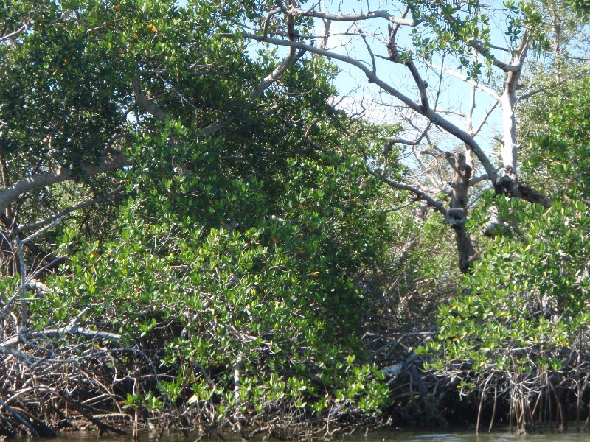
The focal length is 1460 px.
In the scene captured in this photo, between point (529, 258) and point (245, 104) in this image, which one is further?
point (245, 104)

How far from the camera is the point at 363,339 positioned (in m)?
16.3

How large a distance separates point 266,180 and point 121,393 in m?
3.36

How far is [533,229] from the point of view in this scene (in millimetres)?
12844

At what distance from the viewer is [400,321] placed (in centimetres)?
1736

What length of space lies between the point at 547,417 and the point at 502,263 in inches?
136

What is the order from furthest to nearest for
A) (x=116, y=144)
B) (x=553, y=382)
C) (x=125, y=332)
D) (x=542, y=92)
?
(x=542, y=92) > (x=116, y=144) > (x=553, y=382) > (x=125, y=332)

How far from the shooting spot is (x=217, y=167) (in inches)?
620

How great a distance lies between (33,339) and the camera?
12.0 m

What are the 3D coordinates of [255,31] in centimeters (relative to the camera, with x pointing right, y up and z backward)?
(-44, 214, -1644)

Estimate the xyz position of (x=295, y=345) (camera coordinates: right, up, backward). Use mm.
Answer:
(3, -1138, -13289)

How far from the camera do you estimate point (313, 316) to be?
13.9 meters

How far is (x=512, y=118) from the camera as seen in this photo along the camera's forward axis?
54.3 feet

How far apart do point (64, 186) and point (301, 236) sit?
6118 millimetres

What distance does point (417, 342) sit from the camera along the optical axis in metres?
16.2

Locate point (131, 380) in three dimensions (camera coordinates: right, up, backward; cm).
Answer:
(-171, -167, -1524)

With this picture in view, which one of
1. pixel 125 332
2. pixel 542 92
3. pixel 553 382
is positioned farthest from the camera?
pixel 542 92

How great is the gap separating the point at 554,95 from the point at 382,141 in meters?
4.75

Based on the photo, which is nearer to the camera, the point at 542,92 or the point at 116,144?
the point at 116,144

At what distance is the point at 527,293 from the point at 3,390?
4.84 meters

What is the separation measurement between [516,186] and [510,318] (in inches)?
106

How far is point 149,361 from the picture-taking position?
503 inches
